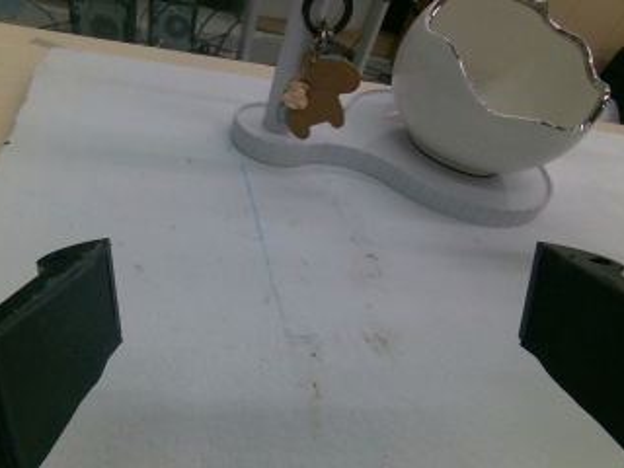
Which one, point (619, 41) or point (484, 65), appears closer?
point (484, 65)

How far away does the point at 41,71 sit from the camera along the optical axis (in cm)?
28.0

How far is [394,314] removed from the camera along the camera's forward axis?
0.212 metres

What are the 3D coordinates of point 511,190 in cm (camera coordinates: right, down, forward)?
(14.3, -3.2, 31.7)

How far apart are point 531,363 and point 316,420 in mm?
119

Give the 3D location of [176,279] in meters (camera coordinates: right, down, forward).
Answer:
(-0.062, 0.021, 0.188)

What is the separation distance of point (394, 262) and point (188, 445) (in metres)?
0.145

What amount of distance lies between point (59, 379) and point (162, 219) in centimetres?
15.9

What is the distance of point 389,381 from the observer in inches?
7.21

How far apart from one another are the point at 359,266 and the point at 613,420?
0.155 m

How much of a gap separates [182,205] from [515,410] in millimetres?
186

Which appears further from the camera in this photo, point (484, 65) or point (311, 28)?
point (484, 65)

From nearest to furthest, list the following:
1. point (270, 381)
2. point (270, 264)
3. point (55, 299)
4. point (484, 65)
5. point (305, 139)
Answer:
point (55, 299) → point (270, 381) → point (270, 264) → point (305, 139) → point (484, 65)

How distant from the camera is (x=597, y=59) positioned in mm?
2946

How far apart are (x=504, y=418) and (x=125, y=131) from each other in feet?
0.837

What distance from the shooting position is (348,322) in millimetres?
200

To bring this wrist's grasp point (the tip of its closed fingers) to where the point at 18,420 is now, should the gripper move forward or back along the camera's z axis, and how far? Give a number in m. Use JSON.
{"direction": "back", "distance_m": 0.063}

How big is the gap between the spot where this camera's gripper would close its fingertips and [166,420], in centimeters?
8.2

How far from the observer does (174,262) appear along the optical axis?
7.65 inches

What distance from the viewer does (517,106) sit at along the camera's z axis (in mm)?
341

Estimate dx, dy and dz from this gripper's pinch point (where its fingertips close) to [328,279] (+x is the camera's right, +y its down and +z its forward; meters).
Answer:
(0.008, 0.016, 0.103)

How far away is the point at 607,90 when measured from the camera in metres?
0.286

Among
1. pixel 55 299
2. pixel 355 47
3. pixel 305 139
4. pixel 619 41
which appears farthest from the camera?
pixel 619 41

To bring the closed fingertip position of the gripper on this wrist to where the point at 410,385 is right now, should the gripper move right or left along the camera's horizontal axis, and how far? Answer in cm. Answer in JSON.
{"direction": "right", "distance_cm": 4.2}

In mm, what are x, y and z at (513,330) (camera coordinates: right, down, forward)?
(105, 51, 230)

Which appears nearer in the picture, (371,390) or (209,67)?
(371,390)

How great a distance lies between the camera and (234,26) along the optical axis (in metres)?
2.230
